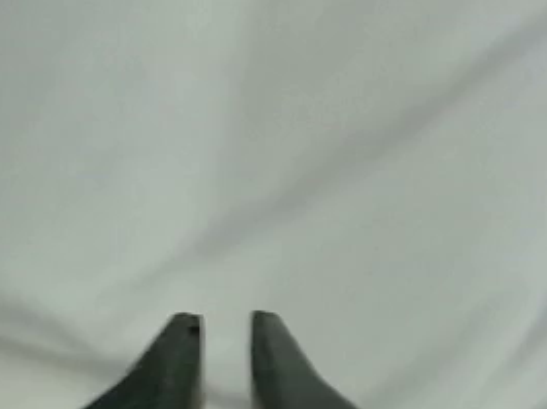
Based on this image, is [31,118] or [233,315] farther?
[233,315]

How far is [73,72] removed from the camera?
0.941 ft

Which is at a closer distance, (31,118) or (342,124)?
(31,118)

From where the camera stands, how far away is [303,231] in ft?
1.084

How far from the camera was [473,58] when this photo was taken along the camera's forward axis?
0.353m

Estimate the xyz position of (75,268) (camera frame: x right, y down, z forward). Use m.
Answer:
(-0.074, 0.024, 0.295)

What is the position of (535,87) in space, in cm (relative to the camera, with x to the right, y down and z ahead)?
(11.6, -5.2, 36.8)

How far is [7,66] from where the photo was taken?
0.278 m

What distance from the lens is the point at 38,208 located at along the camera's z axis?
11.30 inches

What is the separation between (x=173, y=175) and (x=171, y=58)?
4.4 cm

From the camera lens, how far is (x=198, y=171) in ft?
1.016

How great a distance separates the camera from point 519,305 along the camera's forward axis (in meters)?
0.379

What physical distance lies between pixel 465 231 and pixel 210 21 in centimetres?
14.7

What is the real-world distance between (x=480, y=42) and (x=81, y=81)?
0.173 metres

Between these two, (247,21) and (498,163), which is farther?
(498,163)

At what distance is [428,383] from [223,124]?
0.152 meters

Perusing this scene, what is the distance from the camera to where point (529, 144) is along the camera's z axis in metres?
0.370

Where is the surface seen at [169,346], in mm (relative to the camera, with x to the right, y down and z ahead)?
(-16, 22, 123)

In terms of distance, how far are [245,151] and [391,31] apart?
0.080m

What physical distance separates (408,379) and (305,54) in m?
0.149

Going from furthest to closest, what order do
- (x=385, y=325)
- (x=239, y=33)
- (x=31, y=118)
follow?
(x=385, y=325) → (x=239, y=33) → (x=31, y=118)

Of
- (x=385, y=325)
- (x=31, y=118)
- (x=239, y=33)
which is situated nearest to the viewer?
(x=31, y=118)

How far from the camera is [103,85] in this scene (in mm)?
292
